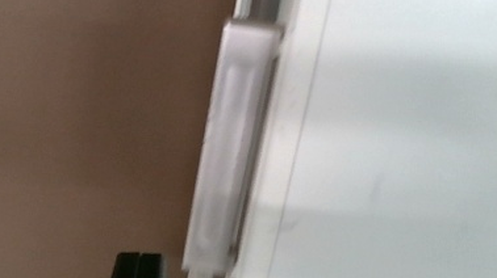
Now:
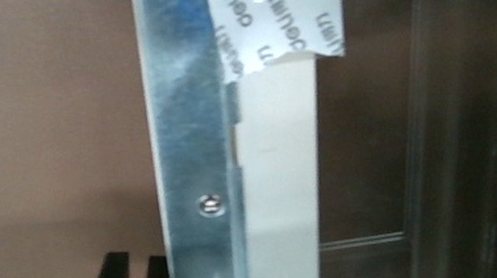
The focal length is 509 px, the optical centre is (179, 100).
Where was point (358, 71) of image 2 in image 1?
out of view
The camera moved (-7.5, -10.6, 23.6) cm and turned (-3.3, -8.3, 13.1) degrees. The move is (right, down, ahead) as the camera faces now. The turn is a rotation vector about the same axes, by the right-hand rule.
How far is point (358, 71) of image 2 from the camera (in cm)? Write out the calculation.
Same point in image 1: out of view, so can't triangulate
Depth: about 17.0 cm
